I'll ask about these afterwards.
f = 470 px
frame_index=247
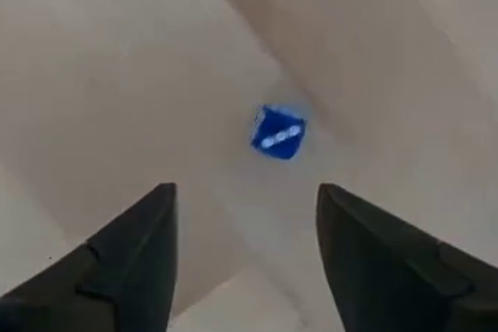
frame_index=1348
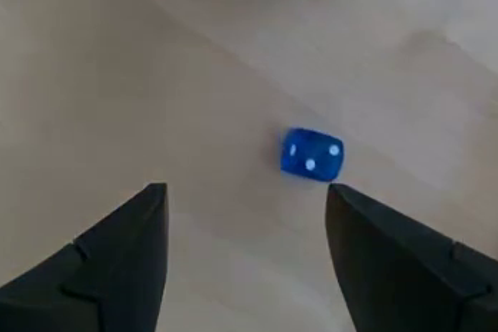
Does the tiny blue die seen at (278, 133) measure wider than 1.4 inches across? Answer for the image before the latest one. No.
